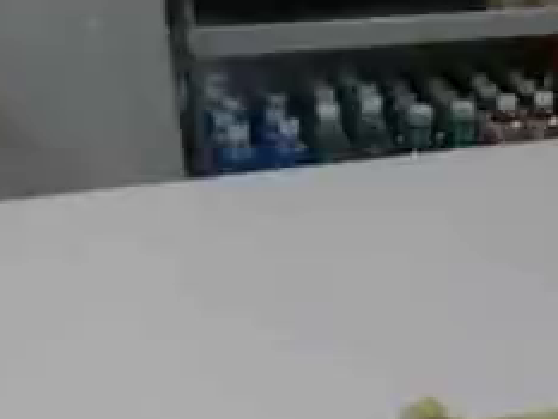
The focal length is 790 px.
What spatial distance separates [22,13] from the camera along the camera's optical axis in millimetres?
1676

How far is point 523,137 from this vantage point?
1.279 meters

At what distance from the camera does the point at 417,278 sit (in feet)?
1.143

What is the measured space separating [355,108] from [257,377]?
101.1 centimetres

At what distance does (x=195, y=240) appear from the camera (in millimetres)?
398

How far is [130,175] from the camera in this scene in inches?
72.22

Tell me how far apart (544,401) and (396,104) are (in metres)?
1.080

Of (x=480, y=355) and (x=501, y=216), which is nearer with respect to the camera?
(x=480, y=355)

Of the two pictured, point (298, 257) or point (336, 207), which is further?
point (336, 207)

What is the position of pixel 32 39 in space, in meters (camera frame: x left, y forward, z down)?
(0.494, 1.699, -0.343)

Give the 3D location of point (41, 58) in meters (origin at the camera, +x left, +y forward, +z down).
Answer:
(0.481, 1.717, -0.308)

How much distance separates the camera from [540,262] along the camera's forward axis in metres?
0.354

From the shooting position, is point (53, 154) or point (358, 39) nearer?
point (358, 39)

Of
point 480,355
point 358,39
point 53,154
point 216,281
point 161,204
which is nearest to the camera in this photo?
point 480,355

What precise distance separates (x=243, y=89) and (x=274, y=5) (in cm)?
24.0

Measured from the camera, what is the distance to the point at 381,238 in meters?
0.385

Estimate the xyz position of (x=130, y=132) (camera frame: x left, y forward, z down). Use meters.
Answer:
(0.317, 1.795, -0.165)

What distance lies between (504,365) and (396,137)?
3.389 ft

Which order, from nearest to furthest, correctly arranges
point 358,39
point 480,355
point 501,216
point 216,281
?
1. point 480,355
2. point 216,281
3. point 501,216
4. point 358,39

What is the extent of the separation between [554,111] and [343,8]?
0.407 m

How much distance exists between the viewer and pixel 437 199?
42.2cm

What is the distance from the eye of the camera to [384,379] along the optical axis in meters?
0.283

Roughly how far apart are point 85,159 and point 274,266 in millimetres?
1513
